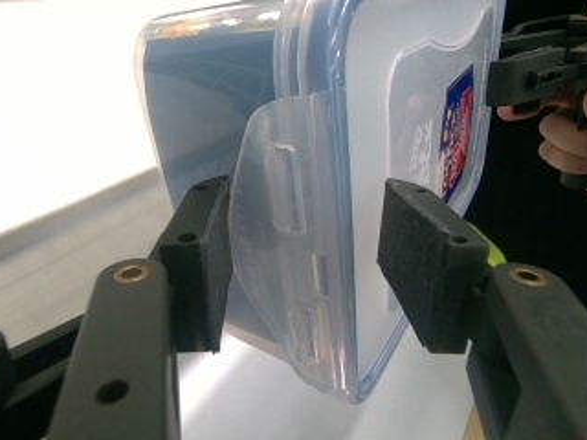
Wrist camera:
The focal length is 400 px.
When pixel [301, 169] and pixel [127, 237] are compared by distance to the camera, the closer is pixel [301, 169].
Measured from the camera, the farther of pixel [391, 263] and pixel [166, 165] is pixel [166, 165].
Measured from the camera, the closer of pixel [173, 35] and pixel [26, 98] is pixel [173, 35].
distance from pixel [166, 165] to pixel [26, 98] is roughly 38 cm
By my estimate, pixel [103, 153] is 44 cm from the camera.
